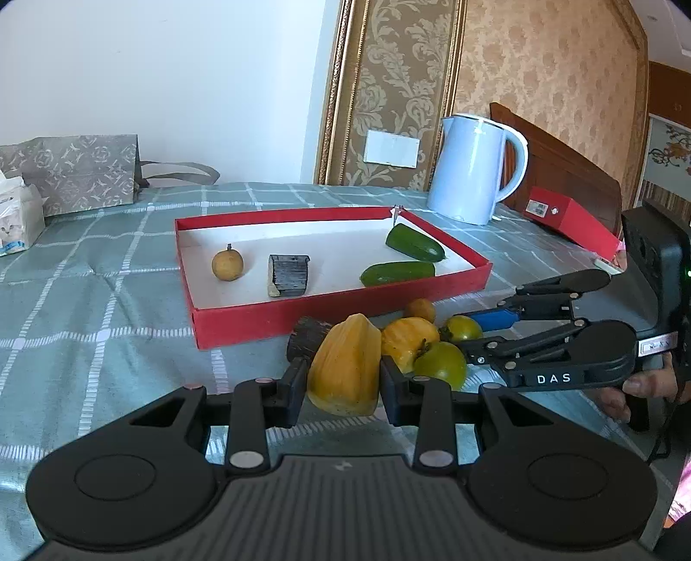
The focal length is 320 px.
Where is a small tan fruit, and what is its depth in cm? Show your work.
Position in the image: (226, 266)
Edge pixels: (216, 276), (240, 253)
Span in the image = √((240 − 216)² + (276 − 253)²) = 33 px
True span ≈ 3.1 cm
Depth = focal length × true span ÷ span in the image = 320 × 3.1 ÷ 33 = 30.1 cm
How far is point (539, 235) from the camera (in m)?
0.698
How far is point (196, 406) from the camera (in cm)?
8.0
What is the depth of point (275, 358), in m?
0.216
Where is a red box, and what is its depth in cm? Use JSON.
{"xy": [557, 211], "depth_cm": 70.7}
